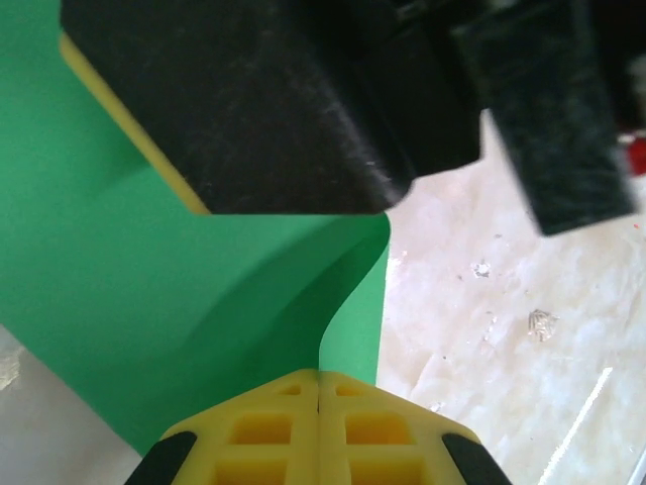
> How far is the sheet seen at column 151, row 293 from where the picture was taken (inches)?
4.1
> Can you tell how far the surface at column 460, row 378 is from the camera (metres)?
0.149
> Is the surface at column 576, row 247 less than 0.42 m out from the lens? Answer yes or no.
yes
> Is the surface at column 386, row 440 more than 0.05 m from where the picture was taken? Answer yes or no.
yes
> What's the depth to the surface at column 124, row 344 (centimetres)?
10.3
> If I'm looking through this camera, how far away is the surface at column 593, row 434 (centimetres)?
18.3
